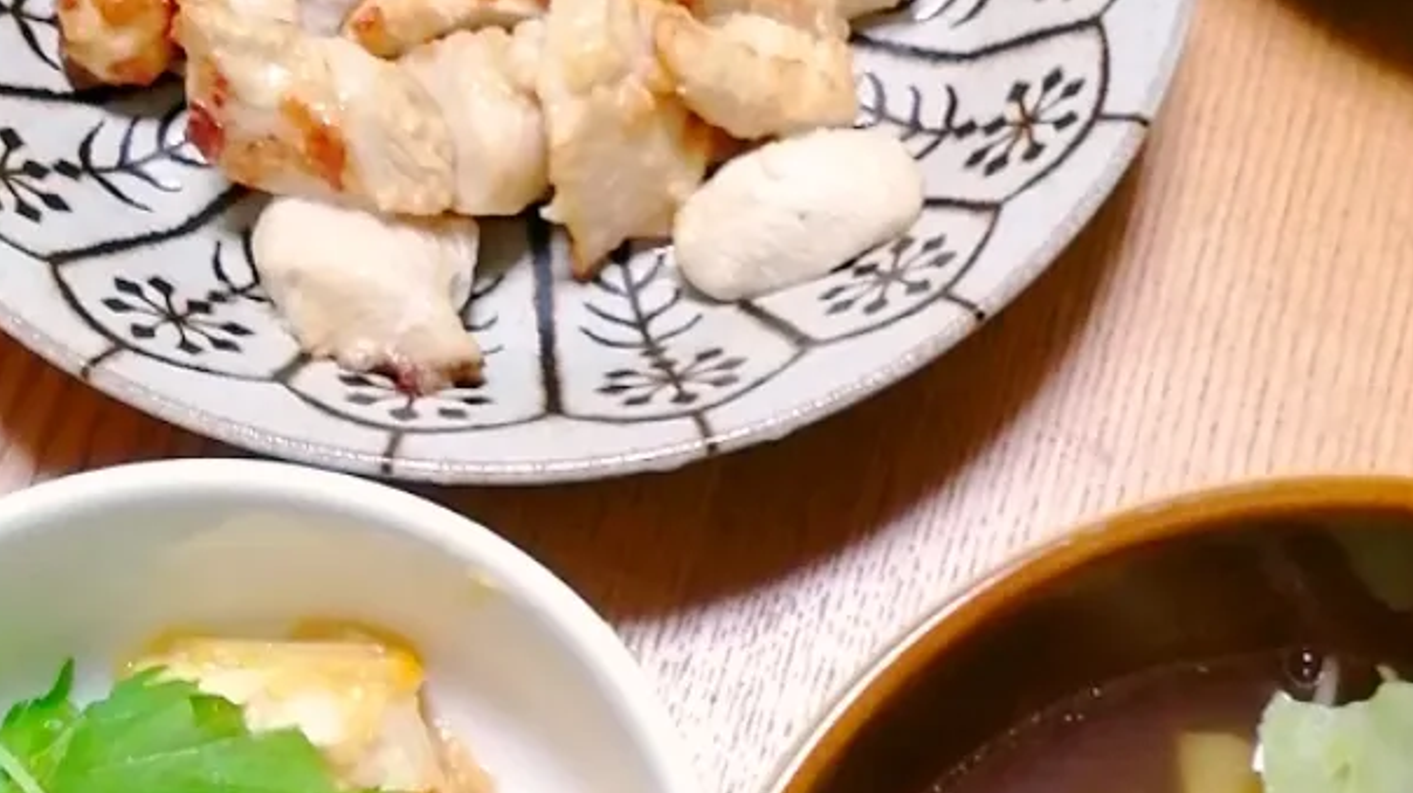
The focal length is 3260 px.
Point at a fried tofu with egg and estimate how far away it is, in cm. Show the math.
Location: (321, 698)
Edge pixels: (162, 637), (436, 747)
Span in pixels = sqrt((436 - 162)**2 + (747 - 637)**2) = 295 px
Physical span ~ 3.7 cm
Distance = focal length * physical span / span in pixels = 3260 * 3.7 / 295 = 40.9 cm
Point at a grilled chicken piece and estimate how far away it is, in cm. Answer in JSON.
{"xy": [298, 66], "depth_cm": 43.5}
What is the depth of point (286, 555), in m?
0.407
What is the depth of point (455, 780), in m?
0.417
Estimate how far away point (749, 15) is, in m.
0.453
